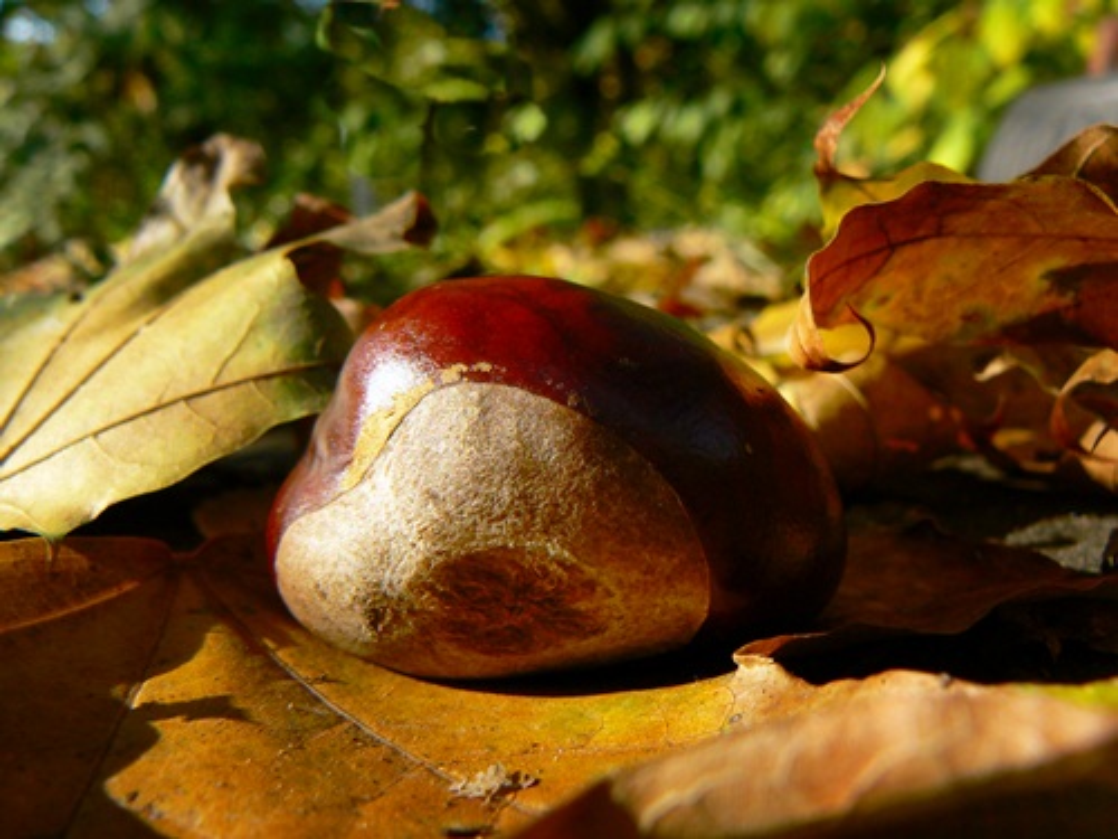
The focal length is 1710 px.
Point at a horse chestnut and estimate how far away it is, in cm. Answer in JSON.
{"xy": [546, 488], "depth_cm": 10.3}
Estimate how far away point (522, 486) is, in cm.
10.3
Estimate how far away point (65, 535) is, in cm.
11.2
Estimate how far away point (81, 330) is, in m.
0.13
